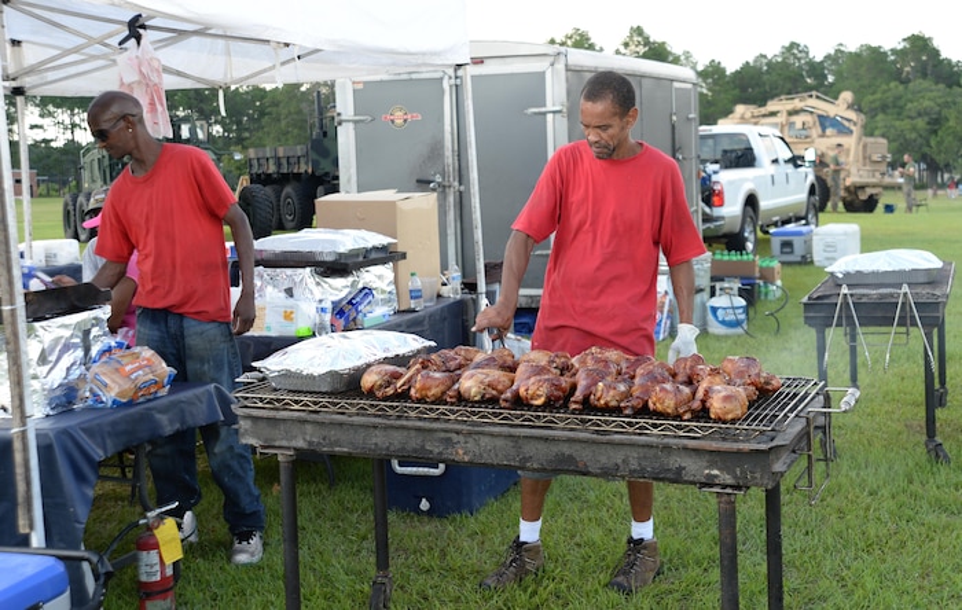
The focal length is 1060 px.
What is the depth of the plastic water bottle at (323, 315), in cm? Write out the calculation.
Endpoints: (324, 298), (322, 335)
Actual size ≈ 18.9 cm
Size in pixels = √((324 − 322)² + (335 − 298)²) = 37 px
Distance = focal length × actual size ÷ size in pixels = 1060 × 18.9 ÷ 37 = 541.5 cm
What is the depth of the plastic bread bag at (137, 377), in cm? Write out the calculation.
Endpoints: (87, 392), (175, 370)
Actual size ≈ 34.9 cm
Size in pixels = √((175 − 87)² + (392 − 370)²) = 91 px
Distance = focal length × actual size ÷ size in pixels = 1060 × 34.9 ÷ 91 = 406.5 cm
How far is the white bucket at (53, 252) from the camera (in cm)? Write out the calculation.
Endpoints: (32, 254), (79, 252)
Actual size ≈ 31.8 cm
Size in pixels = √((79 − 32)² + (254 − 252)²) = 47 px
Distance = focal length × actual size ÷ size in pixels = 1060 × 31.8 ÷ 47 = 717.2 cm
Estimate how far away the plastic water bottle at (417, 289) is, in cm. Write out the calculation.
Endpoints: (413, 272), (416, 311)
Actual size ≈ 23.0 cm
Size in pixels = √((416 − 413)² + (311 − 272)²) = 39 px
Distance = focal length × actual size ÷ size in pixels = 1060 × 23.0 ÷ 39 = 625.1 cm
